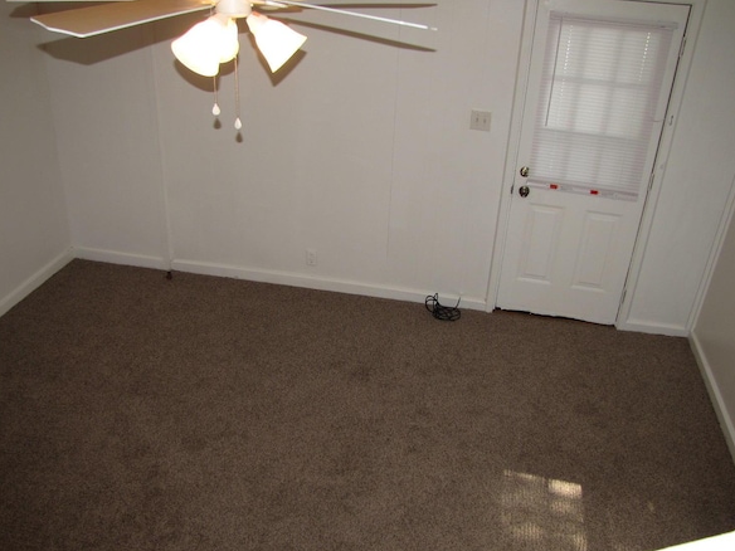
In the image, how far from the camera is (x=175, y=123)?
4733 millimetres

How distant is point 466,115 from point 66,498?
308 cm

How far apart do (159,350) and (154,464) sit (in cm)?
99

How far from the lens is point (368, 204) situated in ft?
15.6

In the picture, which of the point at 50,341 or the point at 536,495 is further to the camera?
the point at 50,341

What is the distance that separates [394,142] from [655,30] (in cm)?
164

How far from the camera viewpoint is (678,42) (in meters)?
3.91

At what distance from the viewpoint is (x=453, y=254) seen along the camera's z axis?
4.80m

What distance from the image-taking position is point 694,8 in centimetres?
382

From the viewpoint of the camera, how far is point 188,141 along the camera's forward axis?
188 inches

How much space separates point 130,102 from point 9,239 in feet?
3.98

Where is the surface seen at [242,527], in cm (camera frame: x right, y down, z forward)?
(-57, 115, 318)

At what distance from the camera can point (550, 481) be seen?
138 inches

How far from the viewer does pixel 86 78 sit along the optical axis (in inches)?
185

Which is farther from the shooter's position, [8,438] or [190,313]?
[190,313]

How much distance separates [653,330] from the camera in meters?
4.70

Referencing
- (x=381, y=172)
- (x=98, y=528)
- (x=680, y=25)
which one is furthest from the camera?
(x=381, y=172)

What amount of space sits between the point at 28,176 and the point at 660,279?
426cm

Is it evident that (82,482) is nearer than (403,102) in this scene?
Yes

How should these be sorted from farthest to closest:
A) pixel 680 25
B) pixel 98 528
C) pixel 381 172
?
pixel 381 172 → pixel 680 25 → pixel 98 528

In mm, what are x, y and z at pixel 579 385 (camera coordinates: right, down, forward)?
(1268, 658, 4179)

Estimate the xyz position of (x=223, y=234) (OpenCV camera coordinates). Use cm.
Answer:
(-105, -30, 505)

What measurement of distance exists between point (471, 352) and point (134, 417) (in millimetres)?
2058
